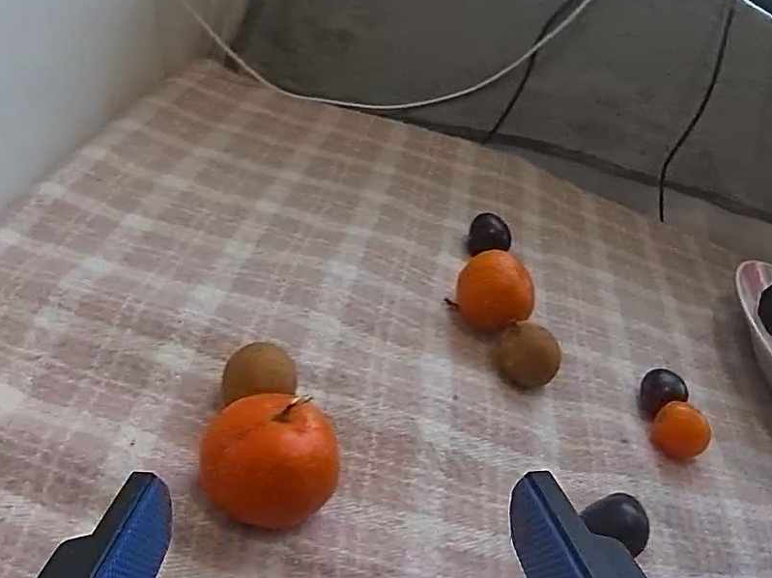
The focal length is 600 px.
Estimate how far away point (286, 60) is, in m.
0.429
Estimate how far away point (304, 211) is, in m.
0.303
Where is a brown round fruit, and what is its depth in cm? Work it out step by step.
Pixel: (259, 369)
Edges: (222, 377), (294, 364)
Size in the image = sqrt((294 - 222)^2 + (377 - 364)^2) = 73 px
Physical size: about 2.4 cm
Distance from the camera = focal length * physical size / size in the image = 600 * 2.4 / 73 = 19.7 cm
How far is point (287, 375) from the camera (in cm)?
19.8
